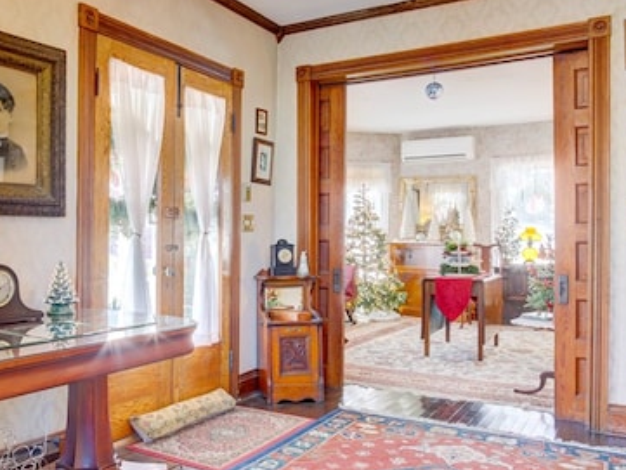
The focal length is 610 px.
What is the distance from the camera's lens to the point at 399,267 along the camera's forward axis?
908 centimetres

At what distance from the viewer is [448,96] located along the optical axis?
24.5 ft

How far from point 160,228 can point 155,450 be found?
4.34 feet

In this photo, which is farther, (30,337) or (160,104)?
(160,104)

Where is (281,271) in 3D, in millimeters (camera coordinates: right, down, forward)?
(-250, 276, 4611)

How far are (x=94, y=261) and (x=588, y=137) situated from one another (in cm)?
317

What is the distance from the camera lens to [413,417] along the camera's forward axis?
4064mm

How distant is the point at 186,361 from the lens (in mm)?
3947

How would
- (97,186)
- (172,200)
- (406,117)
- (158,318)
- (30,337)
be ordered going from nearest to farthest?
(30,337), (158,318), (97,186), (172,200), (406,117)

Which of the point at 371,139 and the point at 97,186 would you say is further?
the point at 371,139

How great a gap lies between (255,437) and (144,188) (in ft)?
5.27

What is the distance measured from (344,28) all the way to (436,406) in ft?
9.46

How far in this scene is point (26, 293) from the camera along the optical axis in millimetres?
2777

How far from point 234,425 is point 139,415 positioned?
1.93 feet

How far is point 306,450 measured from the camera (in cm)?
332

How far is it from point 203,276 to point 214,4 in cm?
191

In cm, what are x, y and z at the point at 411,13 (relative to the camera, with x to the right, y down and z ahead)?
(70, -162, 452)

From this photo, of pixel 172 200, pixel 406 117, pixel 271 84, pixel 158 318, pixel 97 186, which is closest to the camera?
pixel 158 318

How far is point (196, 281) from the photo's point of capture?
4.09 meters

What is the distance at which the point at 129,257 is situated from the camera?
348 centimetres

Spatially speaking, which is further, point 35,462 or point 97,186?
point 97,186

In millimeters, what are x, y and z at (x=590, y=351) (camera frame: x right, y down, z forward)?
(1707, 724, 4047)

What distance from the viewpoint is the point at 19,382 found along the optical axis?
1831 mm
